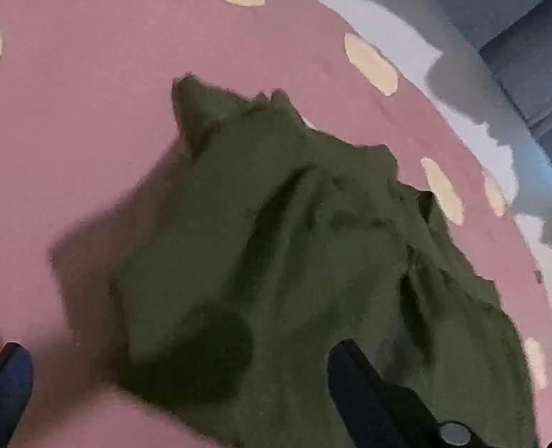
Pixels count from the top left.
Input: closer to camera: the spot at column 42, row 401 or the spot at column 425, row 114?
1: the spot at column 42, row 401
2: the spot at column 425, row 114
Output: 1: the spot at column 42, row 401
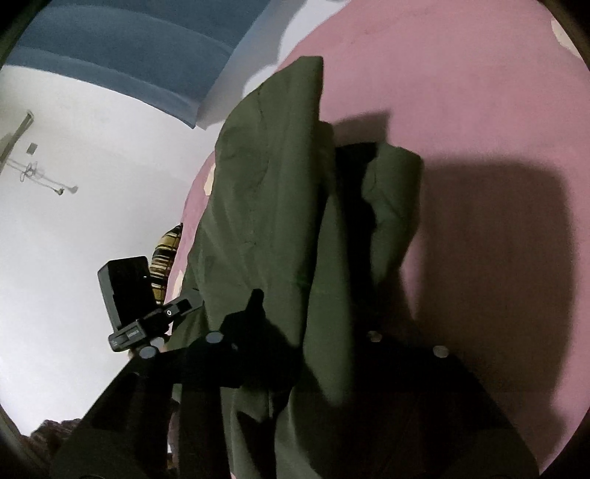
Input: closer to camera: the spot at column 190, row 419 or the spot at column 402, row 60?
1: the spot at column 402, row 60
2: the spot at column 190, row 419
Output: 2: the spot at column 190, row 419
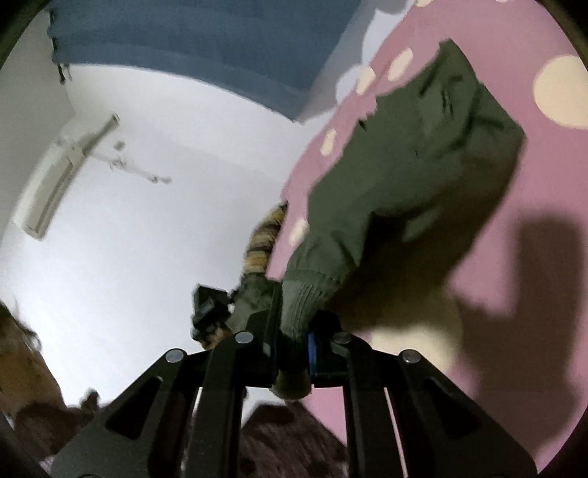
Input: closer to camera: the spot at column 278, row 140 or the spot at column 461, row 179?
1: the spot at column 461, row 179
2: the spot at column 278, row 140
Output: 1: the spot at column 461, row 179
